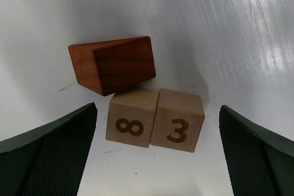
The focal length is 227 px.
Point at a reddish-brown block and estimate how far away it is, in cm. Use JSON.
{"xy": [113, 64], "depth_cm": 13.8}
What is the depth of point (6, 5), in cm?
14.9
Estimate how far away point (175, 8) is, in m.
0.145
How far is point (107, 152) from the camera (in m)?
0.189
